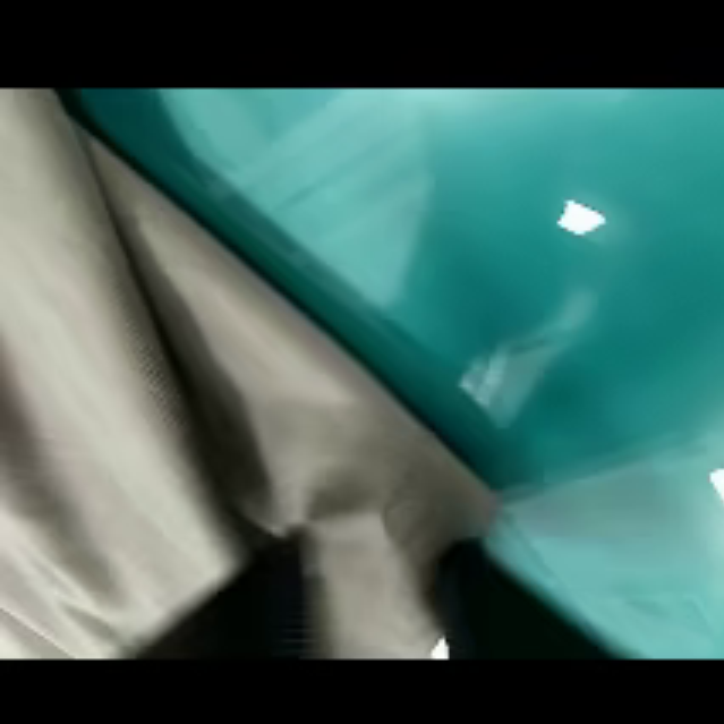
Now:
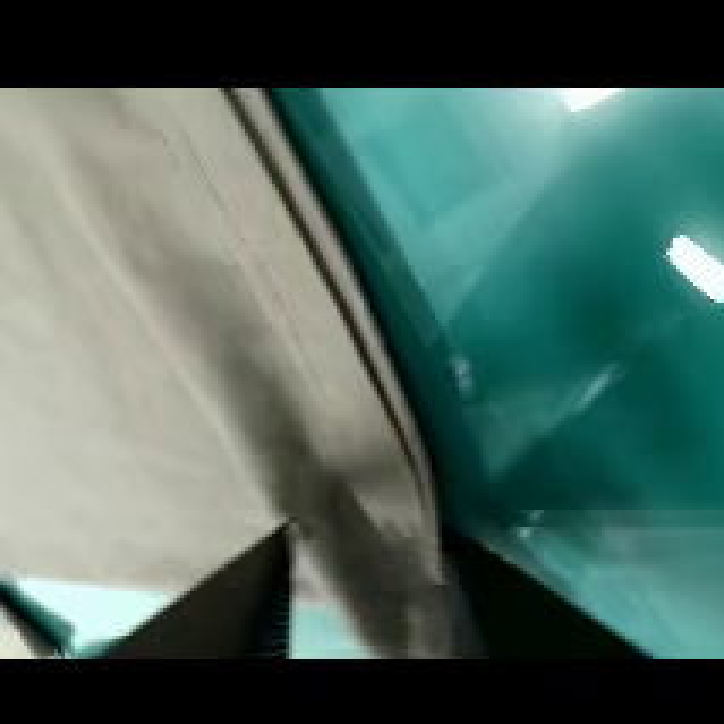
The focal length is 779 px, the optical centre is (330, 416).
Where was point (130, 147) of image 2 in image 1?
out of view
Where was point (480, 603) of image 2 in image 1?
on the gripper
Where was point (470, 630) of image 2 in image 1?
on the gripper
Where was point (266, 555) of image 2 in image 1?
on the gripper
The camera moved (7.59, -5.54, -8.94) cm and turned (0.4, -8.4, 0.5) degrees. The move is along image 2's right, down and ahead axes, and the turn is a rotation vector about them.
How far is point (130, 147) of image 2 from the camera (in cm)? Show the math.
Match in image 1: out of view, so can't triangulate
Estimated depth ~ 13.3 cm
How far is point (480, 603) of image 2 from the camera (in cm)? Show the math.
Match in image 1: it moves with the camera, so can't triangulate
Estimated depth ~ 13.0 cm
